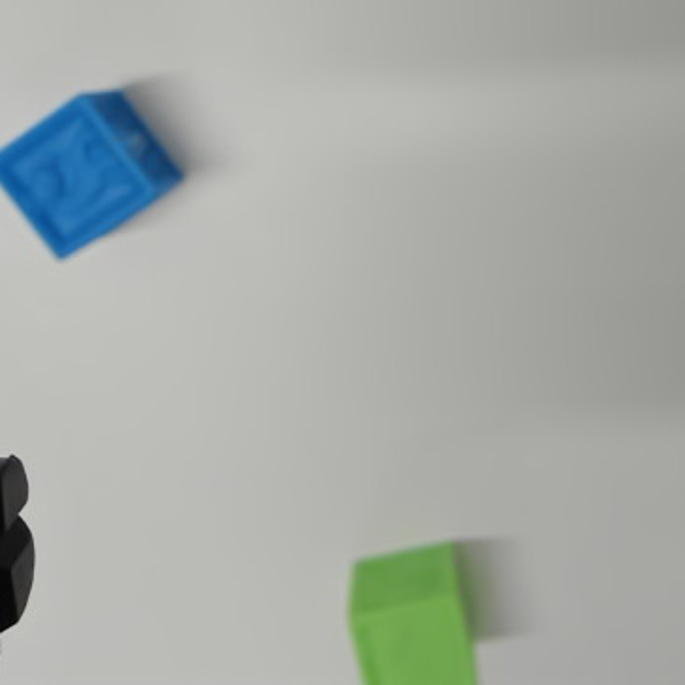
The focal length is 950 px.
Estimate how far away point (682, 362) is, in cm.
48.2
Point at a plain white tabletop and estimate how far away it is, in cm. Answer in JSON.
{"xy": [563, 159], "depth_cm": 46.5}
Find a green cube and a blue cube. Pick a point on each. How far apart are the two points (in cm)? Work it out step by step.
Green cube: pixel (414, 620), depth ≈ 45.1 cm
Blue cube: pixel (85, 170), depth ≈ 41.9 cm
Difference across the image ≈ 25.4 cm
Depth difference = 45.1 − 41.9 = 3.2 cm
Total distance = √(difference across the image² + depth difference²) = √(25.4² + 3.2²) = 25.6 cm
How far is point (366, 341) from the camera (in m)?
0.479
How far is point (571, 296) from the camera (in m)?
0.476
